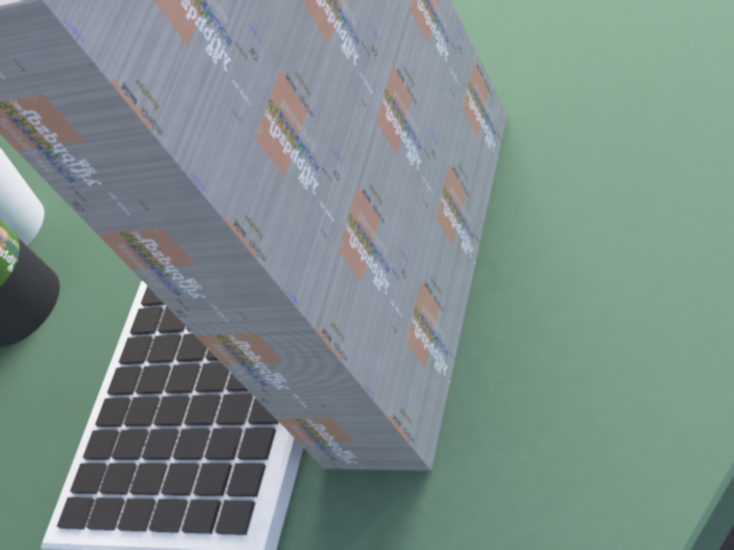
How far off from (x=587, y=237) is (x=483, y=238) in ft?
0.182

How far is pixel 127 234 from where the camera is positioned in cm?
42.0

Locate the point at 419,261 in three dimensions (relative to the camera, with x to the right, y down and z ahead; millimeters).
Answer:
(24, -6, 534)

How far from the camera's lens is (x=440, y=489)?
52.4cm

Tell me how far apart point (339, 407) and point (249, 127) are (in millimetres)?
139

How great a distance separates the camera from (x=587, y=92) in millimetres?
630

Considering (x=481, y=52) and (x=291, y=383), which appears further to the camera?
(x=481, y=52)

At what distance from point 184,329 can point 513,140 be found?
0.203m

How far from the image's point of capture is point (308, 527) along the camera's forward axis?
54.2cm

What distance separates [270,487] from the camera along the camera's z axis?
21.55 inches

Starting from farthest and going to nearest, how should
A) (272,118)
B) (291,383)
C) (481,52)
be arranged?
(481,52), (291,383), (272,118)

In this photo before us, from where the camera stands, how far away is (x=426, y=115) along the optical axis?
1.803ft

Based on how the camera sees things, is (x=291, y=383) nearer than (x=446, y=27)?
Yes

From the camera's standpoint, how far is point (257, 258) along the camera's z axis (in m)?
0.415

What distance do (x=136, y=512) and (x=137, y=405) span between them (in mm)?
64

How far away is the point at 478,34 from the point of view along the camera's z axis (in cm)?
69.6

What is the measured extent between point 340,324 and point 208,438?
0.147 meters

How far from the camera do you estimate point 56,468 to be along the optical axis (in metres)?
0.633

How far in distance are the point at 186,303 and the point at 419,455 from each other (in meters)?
0.134

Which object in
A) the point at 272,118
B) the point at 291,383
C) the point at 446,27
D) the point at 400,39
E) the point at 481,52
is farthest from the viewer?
the point at 481,52

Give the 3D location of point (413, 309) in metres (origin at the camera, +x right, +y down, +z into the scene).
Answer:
(0.021, 0.015, 0.525)

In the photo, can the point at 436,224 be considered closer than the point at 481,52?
Yes

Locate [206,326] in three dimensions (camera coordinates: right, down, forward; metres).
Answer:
(-0.063, 0.020, 0.465)
